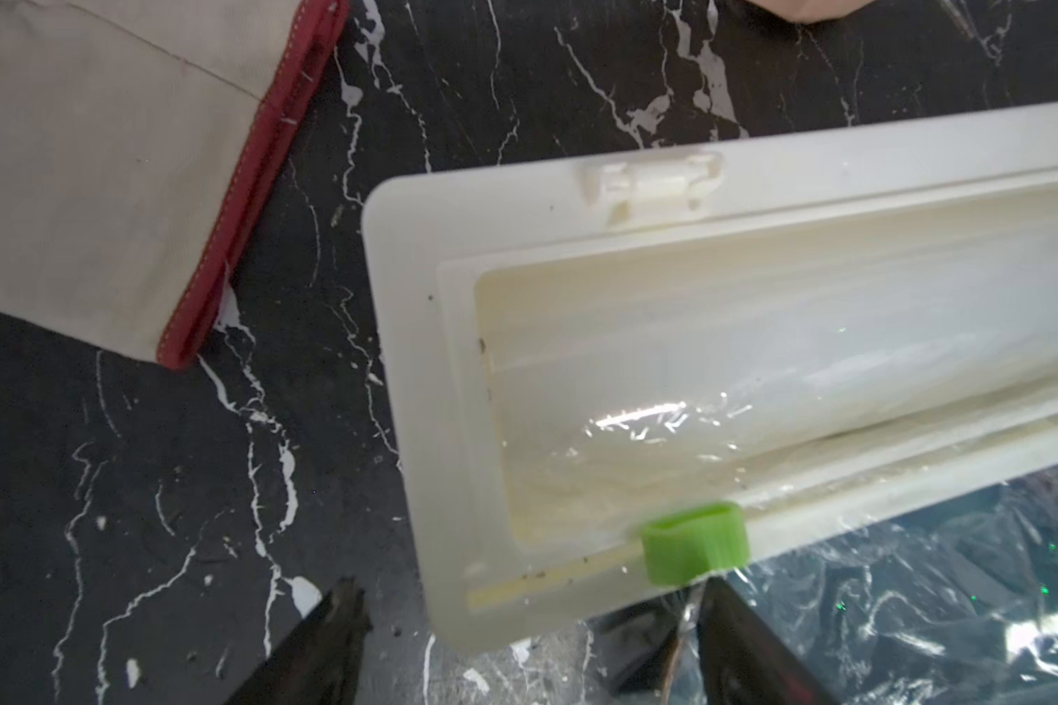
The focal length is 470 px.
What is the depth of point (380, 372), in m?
0.165
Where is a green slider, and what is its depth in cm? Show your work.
Pixel: (697, 543)
Opposite edges: (645, 559), (745, 530)
Span in the image = sqrt((745 - 645)^2 + (559 - 530)^2) = 104 px
Actual span ≈ 2.3 cm
Distance = focal length * actual span / span in the image = 470 * 2.3 / 104 = 10.4 cm
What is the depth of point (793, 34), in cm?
19.8
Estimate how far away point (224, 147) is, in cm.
14.7
